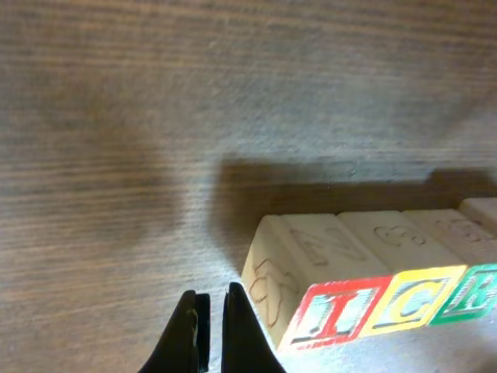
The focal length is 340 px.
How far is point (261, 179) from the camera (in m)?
0.104
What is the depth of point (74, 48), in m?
0.072
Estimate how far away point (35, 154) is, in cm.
8.2
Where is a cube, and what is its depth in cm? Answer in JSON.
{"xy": [426, 267], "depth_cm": 10.0}
